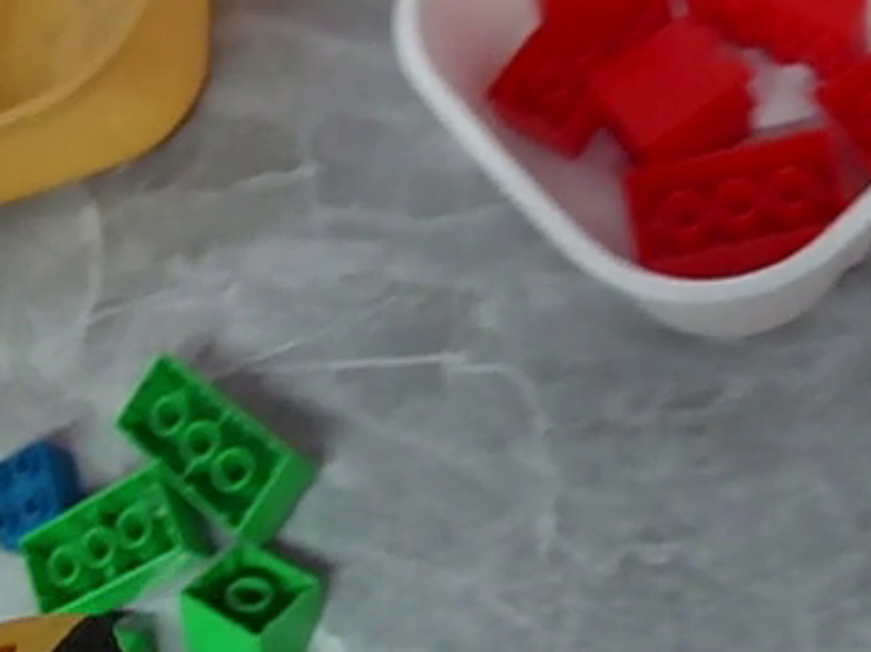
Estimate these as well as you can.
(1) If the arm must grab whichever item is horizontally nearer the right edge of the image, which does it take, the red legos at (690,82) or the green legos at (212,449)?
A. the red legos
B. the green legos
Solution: A.
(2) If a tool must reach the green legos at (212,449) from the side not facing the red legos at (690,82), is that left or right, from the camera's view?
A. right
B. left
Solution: B.
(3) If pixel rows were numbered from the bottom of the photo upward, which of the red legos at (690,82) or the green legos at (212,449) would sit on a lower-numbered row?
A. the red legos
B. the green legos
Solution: B.
